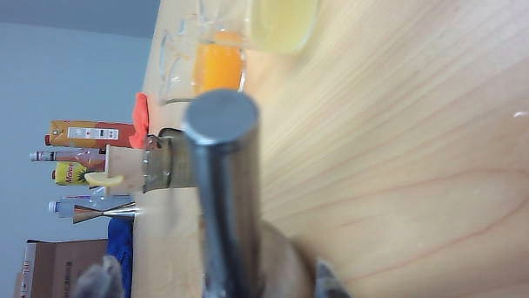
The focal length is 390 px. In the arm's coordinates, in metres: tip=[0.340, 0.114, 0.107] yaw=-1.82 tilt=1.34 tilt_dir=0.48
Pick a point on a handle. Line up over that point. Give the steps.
Handle: pixel (225, 189)
Spot straight below the gripper: (462, 267)
Offset right in the picture ≈ -0.001 m
Offset up in the picture ≈ 0.020 m
Picture right, in the arm's axes = (cos(yaw), sin(yaw)) = (cos(-1.82), sin(-1.82)) = (-0.247, -0.969)
Picture up, in the arm's axes = (-sin(yaw), cos(yaw)) = (0.969, -0.247)
Move = offset right × picture right + offset up × picture up = -0.001 × (-0.247, -0.969) + 0.020 × (0.969, -0.247) = (0.020, -0.004) m
Goal = tip + move = (0.340, 0.114) + (0.020, -0.004) = (0.360, 0.110) m
Distance to move = √(0.020² + (-0.004)²) = 0.02040 m
Lined up to begin with (within 0.02 m)? 0.02040 ≥ 0.02, so no
